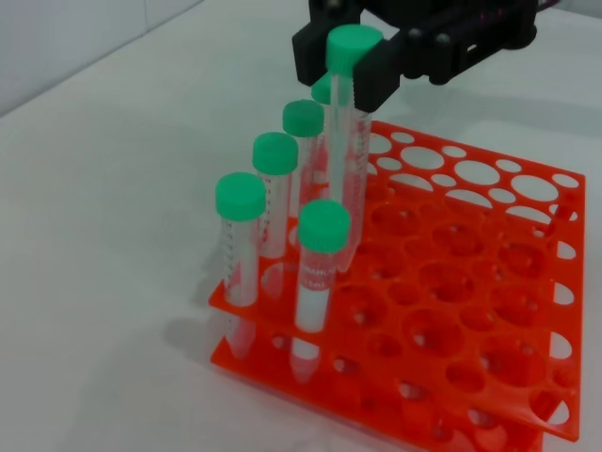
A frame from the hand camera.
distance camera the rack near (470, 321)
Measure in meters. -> around 0.28 meters
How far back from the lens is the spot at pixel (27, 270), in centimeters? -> around 35 centimeters
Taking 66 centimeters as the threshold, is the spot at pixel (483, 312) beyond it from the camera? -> no
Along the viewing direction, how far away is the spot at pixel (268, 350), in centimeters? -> around 31 centimeters
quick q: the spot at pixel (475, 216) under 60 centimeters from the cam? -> yes
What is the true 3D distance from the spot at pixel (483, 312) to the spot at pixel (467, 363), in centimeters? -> around 4 centimeters
